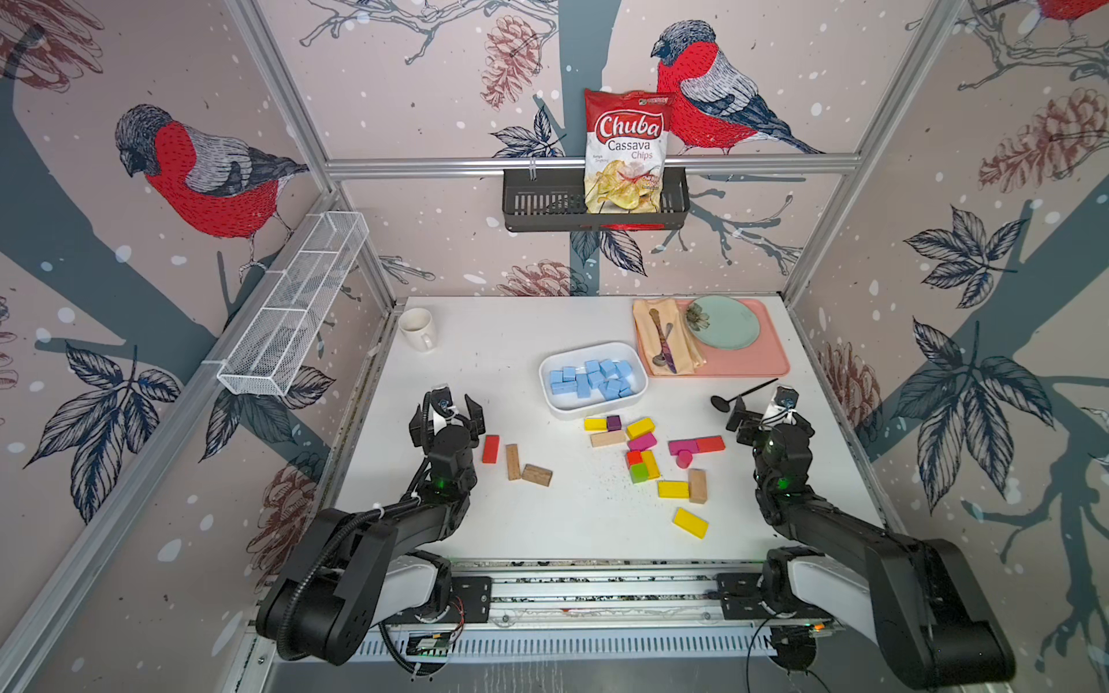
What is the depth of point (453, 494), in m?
0.693
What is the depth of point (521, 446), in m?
0.937
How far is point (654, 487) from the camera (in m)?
0.877
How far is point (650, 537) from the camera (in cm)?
82.1
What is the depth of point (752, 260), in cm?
117.8
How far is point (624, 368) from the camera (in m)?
1.043
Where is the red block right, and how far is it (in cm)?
(708, 443), 92.2 cm
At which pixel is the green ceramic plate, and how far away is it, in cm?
(724, 323), 115.0 cm
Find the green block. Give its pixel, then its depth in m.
(639, 471), 0.886 m
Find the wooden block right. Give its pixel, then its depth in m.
(698, 477), 0.868 m
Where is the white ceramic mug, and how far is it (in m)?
(415, 323), 1.075 m
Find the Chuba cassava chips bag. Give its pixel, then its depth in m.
(625, 160), 0.864 m
